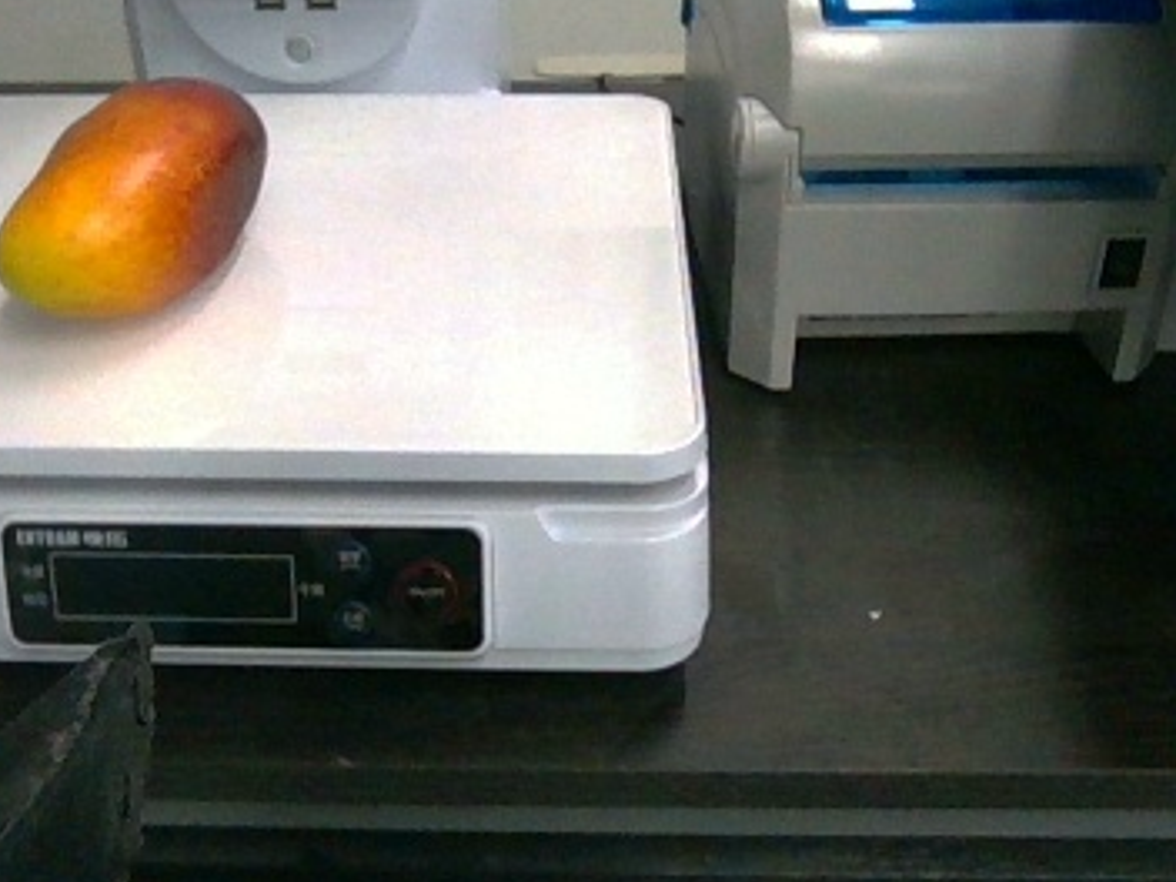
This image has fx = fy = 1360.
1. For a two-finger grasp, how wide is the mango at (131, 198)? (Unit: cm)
6.0 centimeters
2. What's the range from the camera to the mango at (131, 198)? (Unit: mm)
396 millimeters
